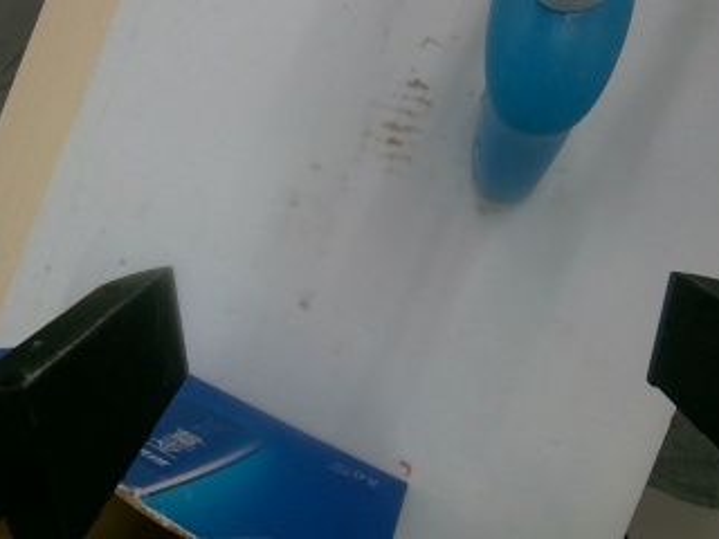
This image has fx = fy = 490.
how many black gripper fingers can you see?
there are two black gripper fingers.
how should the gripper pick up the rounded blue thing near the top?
close the fingers gently around its sides and lift it straight up so it doesn't tip.
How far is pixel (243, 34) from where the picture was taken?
38.7 cm
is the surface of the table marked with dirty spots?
yes, it has some brown marks
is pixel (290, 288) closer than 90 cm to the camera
yes
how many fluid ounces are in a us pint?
there are 16 us fluid ounces in a us pint.
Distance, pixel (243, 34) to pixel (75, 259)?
22.9 cm
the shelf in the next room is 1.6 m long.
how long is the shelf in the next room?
1.6 m
